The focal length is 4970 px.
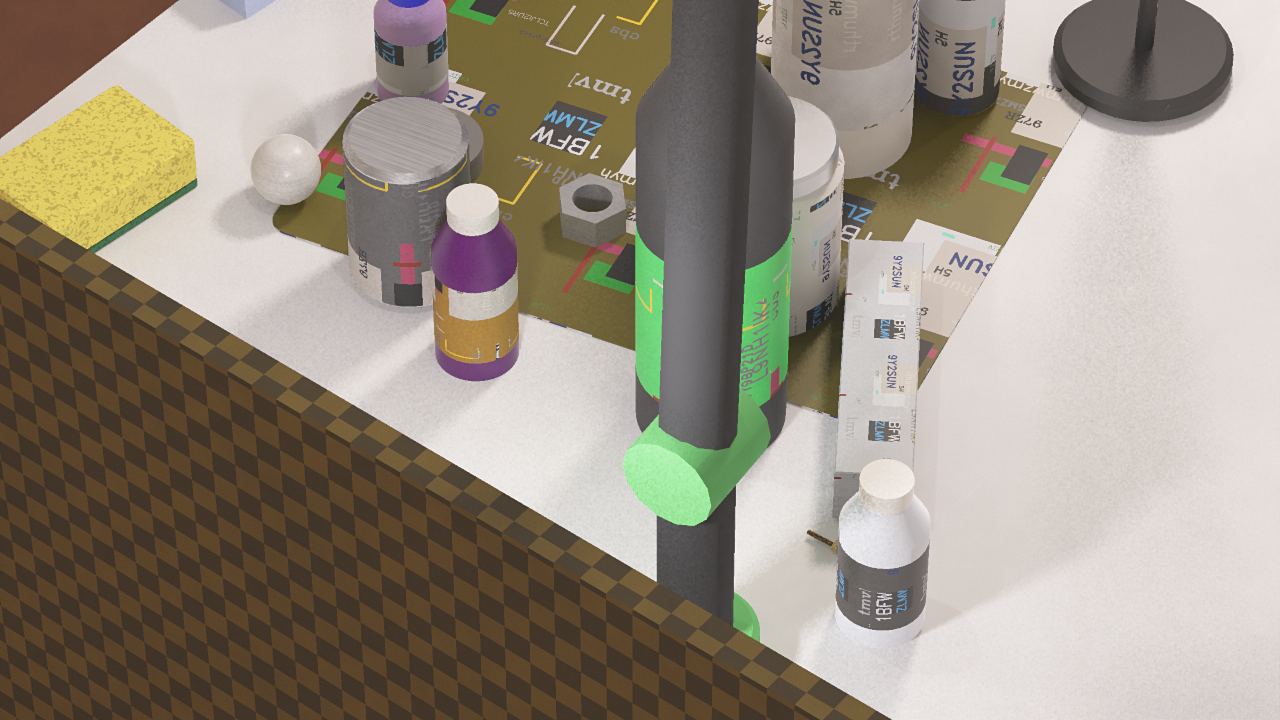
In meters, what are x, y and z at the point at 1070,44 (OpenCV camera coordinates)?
(0.269, -0.197, 3.099)

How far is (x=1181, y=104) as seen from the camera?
3.065 metres

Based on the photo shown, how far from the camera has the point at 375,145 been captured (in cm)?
289.8

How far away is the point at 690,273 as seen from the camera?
251.5 cm

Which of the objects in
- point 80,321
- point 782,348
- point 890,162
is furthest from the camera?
point 890,162

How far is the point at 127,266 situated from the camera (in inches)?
117.59

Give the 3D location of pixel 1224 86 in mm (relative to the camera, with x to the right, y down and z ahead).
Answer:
(363, -170, 3086)

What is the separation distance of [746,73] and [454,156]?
19.59 inches

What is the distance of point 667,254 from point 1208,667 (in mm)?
448

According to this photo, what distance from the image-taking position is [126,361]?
95.74 inches

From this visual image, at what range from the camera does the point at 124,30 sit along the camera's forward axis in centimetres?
428.9

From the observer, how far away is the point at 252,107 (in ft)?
10.125

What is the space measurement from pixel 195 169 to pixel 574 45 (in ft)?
0.865

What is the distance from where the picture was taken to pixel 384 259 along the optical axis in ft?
9.611

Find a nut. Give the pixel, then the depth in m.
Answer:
(592,198), 3.014 m

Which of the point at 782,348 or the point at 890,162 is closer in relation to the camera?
the point at 782,348

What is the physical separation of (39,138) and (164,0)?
1321mm

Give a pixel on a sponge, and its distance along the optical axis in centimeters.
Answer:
[100, 169], 299.0 centimeters

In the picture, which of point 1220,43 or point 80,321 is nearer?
point 80,321
